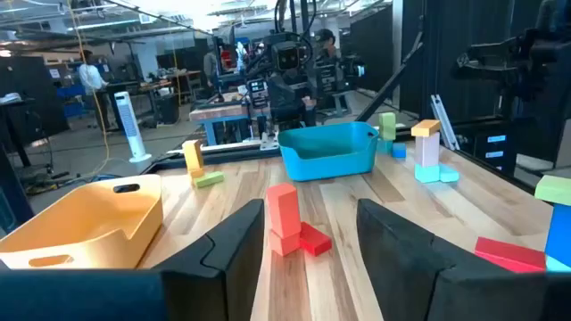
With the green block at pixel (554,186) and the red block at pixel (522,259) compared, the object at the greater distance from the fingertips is the red block.
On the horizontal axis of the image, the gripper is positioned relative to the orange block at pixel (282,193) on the right.
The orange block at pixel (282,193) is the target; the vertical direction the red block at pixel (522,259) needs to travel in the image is up.
